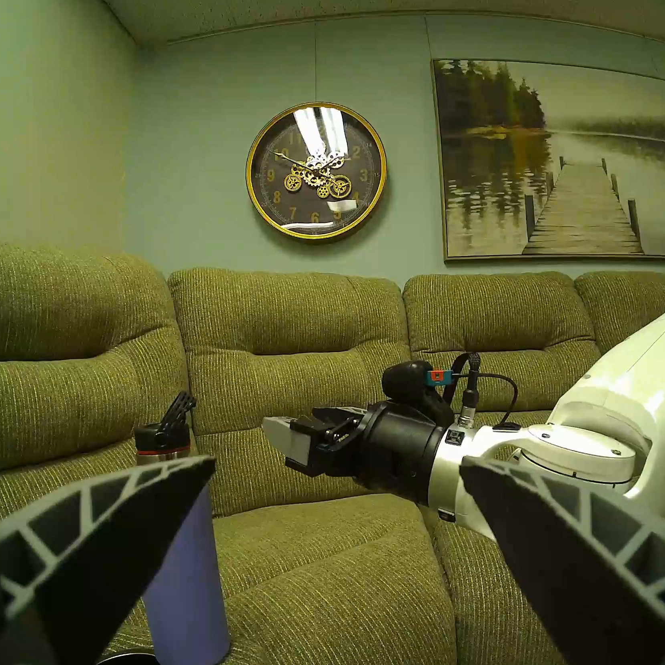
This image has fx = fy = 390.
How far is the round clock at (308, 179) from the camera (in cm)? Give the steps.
Real span ≈ 58.4 cm
Edges: (268, 221), (365, 120)
Span in the image = √((365 - 268)² + (221 - 120)²) = 140 px
Depth = focal length · real span / span in the image = 390 · 58.4 / 140 = 162.7 cm
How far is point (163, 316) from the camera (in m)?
0.959
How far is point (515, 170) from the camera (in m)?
1.509
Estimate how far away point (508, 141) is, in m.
1.505
